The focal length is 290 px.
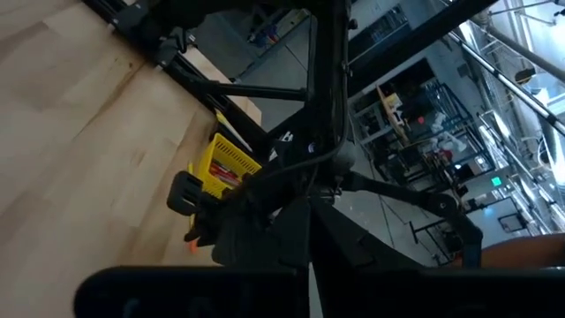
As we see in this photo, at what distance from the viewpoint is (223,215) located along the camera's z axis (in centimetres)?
37.4

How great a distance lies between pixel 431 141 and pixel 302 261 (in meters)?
5.603

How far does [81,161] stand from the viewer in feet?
1.277

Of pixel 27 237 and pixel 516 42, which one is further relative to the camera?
pixel 516 42

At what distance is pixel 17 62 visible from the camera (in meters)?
0.384

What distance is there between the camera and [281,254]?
0.206 ft

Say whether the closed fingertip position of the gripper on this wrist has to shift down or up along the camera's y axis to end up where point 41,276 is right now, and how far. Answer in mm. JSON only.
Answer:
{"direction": "down", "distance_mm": 102}

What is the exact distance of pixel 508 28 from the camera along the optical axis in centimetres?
406.9

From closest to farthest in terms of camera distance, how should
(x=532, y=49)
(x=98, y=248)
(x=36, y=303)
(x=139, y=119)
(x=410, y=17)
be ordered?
(x=36, y=303)
(x=98, y=248)
(x=139, y=119)
(x=532, y=49)
(x=410, y=17)

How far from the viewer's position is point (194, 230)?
41.0 centimetres

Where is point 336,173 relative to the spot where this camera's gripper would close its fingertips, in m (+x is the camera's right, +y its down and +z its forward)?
(0.052, -0.005, 0.232)

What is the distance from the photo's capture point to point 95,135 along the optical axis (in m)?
0.424

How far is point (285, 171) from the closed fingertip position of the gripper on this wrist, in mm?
225

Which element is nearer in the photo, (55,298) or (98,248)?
(55,298)

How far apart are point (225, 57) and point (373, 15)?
3.489 m

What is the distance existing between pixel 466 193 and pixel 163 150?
5.543 metres

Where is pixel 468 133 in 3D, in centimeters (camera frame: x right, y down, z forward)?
(316.2, -47.7, 487.2)

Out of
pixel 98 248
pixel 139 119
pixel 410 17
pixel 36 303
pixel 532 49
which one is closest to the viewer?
pixel 36 303

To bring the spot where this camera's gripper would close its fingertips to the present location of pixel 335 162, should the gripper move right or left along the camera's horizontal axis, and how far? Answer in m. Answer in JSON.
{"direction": "right", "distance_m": 0.048}

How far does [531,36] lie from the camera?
3.730m

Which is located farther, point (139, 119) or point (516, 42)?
point (516, 42)

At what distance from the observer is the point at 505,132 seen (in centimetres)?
469.7

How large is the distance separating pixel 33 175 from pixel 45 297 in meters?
0.141

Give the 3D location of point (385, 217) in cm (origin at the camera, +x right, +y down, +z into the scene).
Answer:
(153.3, 85.2, 432.9)

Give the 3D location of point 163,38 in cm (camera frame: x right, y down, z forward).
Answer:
(-25.5, -26.0, 60.0)

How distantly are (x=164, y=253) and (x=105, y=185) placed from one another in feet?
0.423

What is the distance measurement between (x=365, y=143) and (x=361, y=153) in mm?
371
